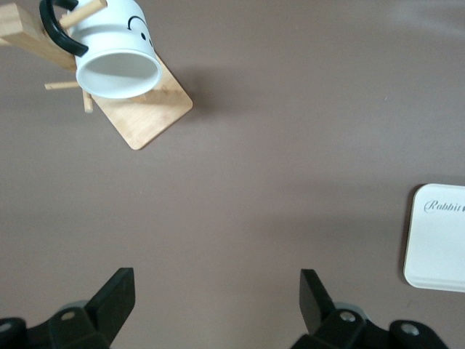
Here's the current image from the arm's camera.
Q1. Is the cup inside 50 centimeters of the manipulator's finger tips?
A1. yes

